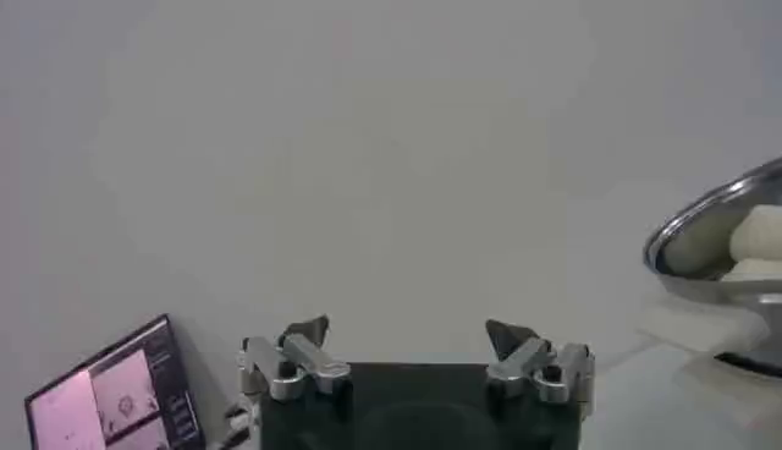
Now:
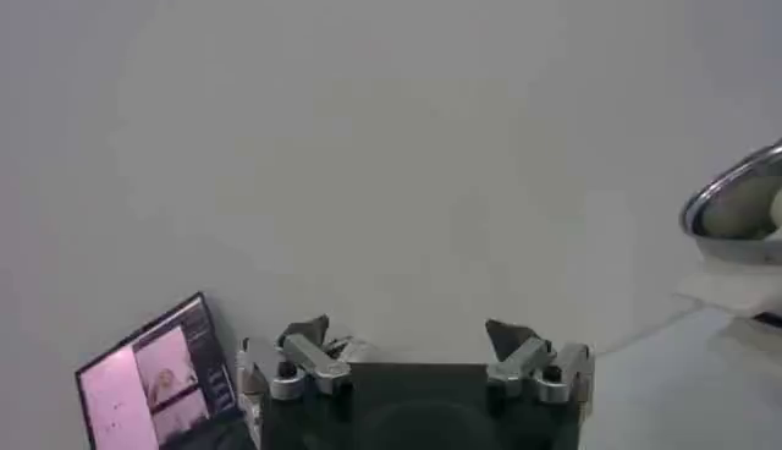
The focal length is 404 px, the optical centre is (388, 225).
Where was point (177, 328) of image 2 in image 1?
[139, 352]
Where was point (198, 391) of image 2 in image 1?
[158, 420]
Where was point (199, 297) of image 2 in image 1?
[165, 319]
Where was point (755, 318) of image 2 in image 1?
[717, 358]
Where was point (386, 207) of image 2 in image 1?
[360, 231]
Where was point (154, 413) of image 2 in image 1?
[109, 444]
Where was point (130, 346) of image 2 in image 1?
[87, 371]
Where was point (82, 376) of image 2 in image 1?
[33, 403]
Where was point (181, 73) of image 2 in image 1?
[156, 91]
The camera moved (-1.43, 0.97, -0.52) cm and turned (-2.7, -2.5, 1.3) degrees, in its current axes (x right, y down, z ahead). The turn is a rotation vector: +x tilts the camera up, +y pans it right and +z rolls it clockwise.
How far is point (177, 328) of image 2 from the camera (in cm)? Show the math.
Same point in image 1: (139, 352)
Lens distortion: small
Corrected for the turn = (139, 352) rotated by (2.7, 2.5, -1.3) degrees = (168, 334)
Shift in x = 168 - 177 = -9 px, too small to triangulate
Depth by eye ≈ 78.2 cm
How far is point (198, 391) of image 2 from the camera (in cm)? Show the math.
Same point in image 1: (158, 420)
Lens distortion: small
Corrected for the turn = (158, 420) rotated by (2.7, 2.5, -1.3) degrees = (189, 398)
Shift in x = 189 - 198 = -9 px, too small to triangulate
Depth by eye ≈ 75.3 cm
